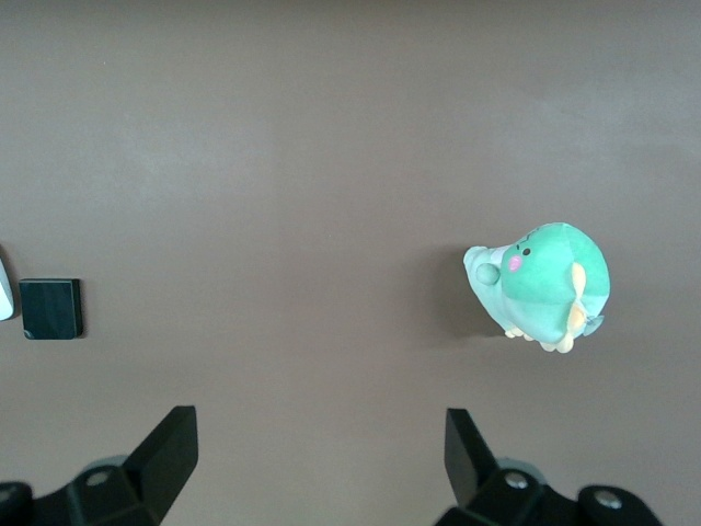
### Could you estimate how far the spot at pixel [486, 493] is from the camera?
0.101 m.

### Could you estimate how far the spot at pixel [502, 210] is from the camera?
0.574 m.

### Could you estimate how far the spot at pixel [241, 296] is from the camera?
0.589 m.

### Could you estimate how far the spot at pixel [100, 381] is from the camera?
0.605 m.

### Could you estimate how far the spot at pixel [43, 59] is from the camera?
0.547 m.

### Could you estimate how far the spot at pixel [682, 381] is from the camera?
0.607 m.

